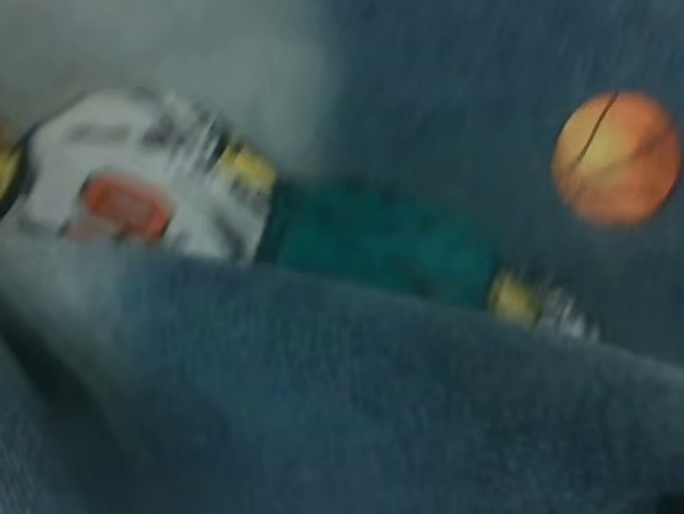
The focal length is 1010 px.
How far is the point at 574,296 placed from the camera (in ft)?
0.829

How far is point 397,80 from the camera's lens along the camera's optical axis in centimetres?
26.3

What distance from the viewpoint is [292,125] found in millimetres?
263

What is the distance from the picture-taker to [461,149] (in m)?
0.260

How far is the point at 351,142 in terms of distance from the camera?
26.2 centimetres

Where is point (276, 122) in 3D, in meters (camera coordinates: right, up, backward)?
(-0.017, 0.035, -0.263)

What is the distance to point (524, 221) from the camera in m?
0.256

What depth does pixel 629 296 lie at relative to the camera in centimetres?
25.3

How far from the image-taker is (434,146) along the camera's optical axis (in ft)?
0.854

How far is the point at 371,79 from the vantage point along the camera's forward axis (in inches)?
10.38
